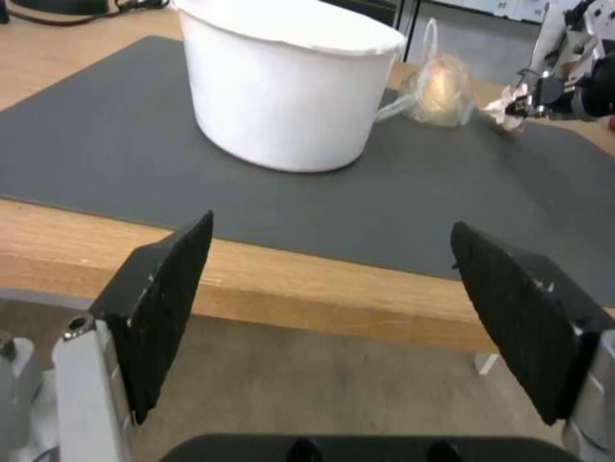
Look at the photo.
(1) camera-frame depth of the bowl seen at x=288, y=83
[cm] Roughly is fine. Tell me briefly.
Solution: Looks like 24 cm.
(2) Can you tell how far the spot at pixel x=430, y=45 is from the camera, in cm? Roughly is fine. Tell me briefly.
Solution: Depth: 46 cm.
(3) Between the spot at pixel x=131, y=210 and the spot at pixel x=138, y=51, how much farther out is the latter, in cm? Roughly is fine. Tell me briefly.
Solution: Approximately 23 cm.
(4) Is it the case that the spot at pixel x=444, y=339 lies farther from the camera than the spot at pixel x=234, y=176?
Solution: no
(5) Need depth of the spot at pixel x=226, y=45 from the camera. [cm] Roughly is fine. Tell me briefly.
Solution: 24 cm, roughly.
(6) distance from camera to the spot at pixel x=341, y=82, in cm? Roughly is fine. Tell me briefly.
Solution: 25 cm from the camera.
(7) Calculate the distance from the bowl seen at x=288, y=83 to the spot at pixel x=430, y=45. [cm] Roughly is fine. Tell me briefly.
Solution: Around 32 cm, point to point.
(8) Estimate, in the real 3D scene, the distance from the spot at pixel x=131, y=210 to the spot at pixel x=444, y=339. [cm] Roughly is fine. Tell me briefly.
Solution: Somewhere around 24 cm.
